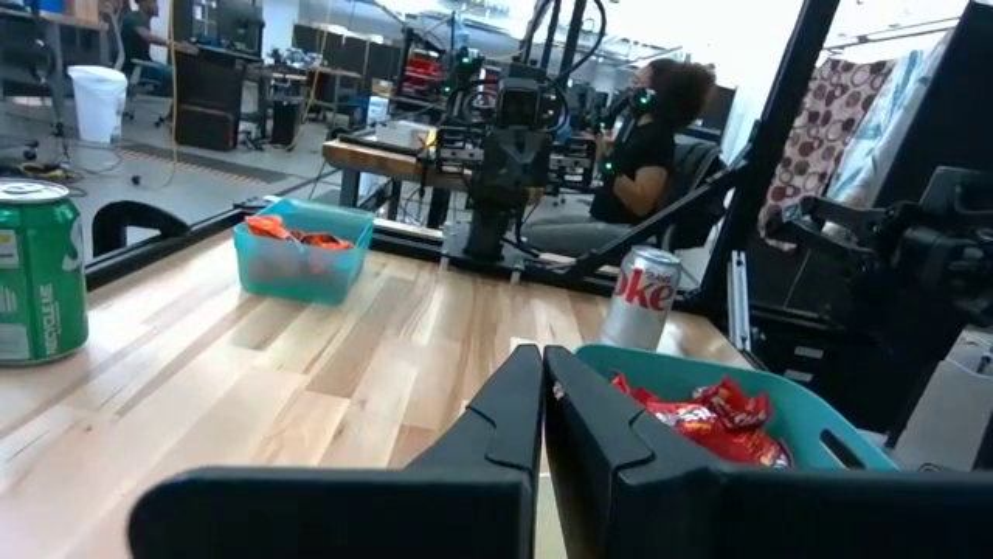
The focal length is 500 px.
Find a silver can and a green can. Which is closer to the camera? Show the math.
Silver can: at (646, 286), depth ≈ 54.4 cm
Green can: at (42, 280), depth ≈ 34.0 cm
Compare the depths: 34.0 < 54.4
Closer: green can
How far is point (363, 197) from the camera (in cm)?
200.9
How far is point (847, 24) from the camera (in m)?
3.60
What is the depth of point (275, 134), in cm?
536.6
